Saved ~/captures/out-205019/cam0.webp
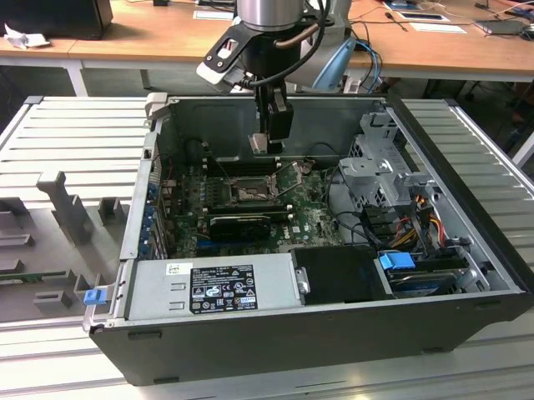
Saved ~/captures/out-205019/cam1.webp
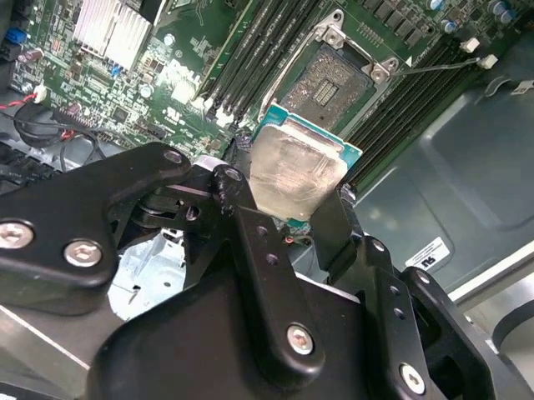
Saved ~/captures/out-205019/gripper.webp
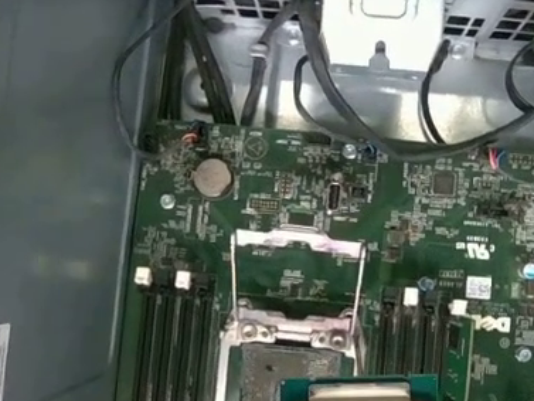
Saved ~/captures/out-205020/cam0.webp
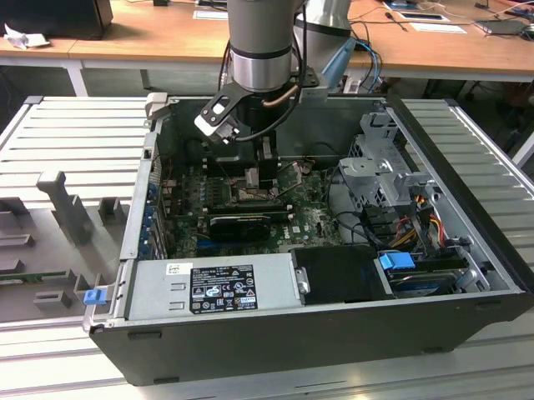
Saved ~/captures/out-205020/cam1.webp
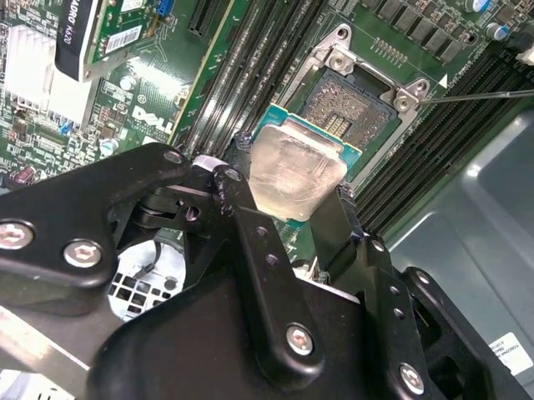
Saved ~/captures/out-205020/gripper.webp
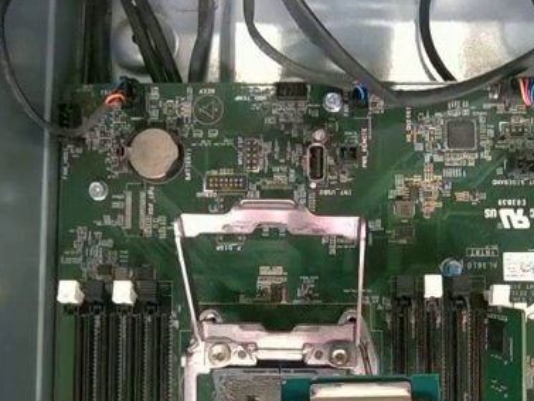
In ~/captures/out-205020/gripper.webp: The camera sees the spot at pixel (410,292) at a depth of 201 mm.
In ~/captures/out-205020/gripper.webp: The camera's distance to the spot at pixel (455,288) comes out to 201 mm.
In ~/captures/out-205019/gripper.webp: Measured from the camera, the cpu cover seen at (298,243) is 297 mm away.
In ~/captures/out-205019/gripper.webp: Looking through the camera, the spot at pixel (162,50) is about 329 mm away.
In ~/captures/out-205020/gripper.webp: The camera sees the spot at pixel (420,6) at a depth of 232 mm.
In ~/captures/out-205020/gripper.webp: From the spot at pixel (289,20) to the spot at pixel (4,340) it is 168 mm.
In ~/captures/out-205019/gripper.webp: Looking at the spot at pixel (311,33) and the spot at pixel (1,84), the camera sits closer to the spot at pixel (1,84).
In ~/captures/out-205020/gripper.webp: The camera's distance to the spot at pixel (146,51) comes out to 248 mm.
